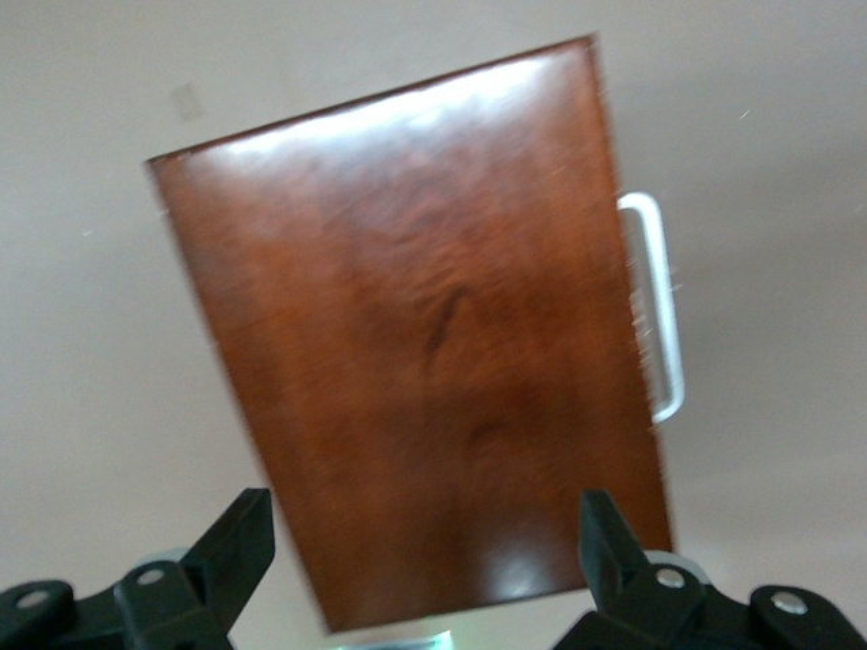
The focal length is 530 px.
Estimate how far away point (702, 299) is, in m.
0.513
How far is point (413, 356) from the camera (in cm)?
32.2
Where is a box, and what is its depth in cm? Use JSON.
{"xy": [420, 339], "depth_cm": 31.9}
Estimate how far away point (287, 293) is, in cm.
31.3
